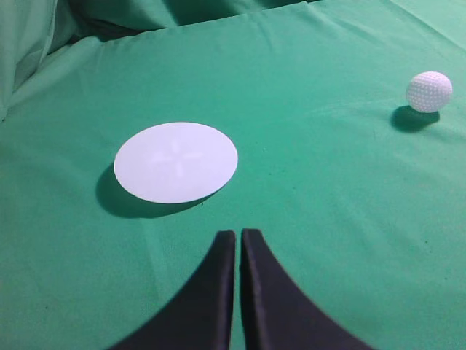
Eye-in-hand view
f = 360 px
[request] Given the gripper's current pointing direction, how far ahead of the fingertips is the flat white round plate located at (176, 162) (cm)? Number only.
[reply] 22.1
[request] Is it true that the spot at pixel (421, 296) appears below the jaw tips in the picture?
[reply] yes
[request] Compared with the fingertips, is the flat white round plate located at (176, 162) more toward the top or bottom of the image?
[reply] top
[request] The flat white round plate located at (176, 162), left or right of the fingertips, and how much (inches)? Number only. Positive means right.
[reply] -2.3
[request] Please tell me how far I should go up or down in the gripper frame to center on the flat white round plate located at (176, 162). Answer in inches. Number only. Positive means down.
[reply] 2.0
